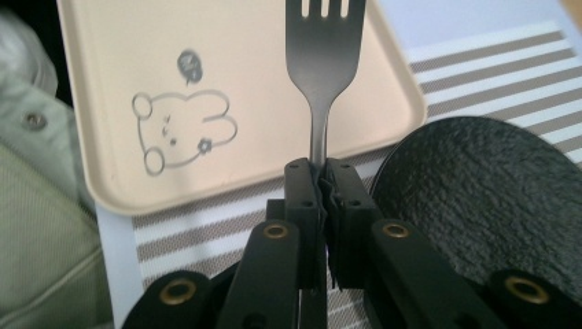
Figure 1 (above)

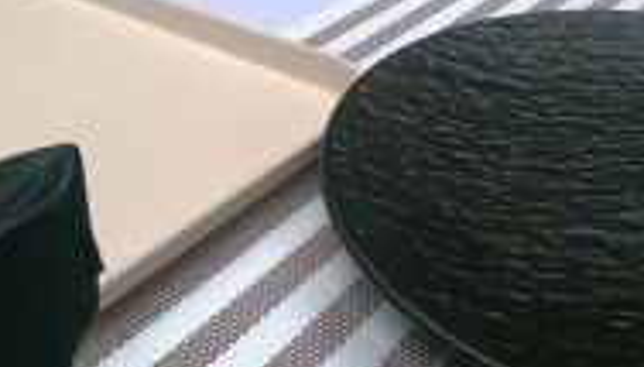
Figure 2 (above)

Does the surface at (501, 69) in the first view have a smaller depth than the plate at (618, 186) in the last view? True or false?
False.
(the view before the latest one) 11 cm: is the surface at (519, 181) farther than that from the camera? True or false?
True.
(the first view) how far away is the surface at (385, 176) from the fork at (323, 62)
Around 14.0 cm.
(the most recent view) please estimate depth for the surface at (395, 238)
Around 19.6 cm.
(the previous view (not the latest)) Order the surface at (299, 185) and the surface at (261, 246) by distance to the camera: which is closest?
The surface at (261, 246).
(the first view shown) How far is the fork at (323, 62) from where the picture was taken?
Around 9.9 cm.
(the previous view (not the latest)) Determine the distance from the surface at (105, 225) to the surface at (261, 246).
Around 18.4 cm.
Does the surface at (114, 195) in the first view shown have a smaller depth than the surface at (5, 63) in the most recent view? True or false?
True.
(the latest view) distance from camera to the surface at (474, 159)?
Around 23.6 cm.
